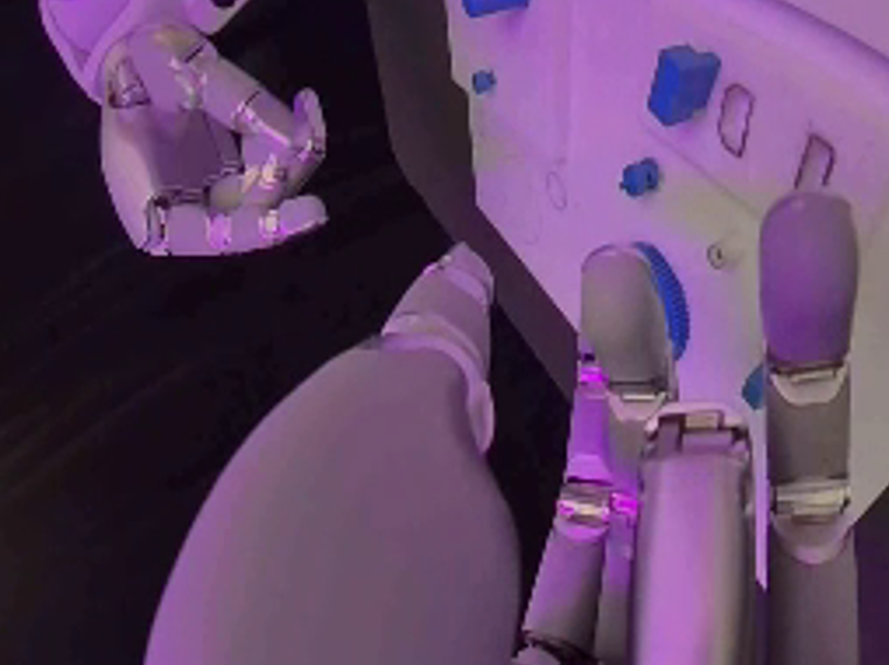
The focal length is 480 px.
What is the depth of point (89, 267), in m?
0.932
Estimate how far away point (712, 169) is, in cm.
17.3
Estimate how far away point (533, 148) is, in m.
0.301
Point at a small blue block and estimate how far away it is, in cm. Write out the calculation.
Pixel: (687, 75)
Endpoints: (675, 123), (692, 48)
Apparent span = √((692 - 675)² + (123 - 48)²) = 77 px
Physical span ≈ 2.4 cm
Distance = focal length · physical span / apparent span = 480 · 2.4 / 77 = 15.0 cm
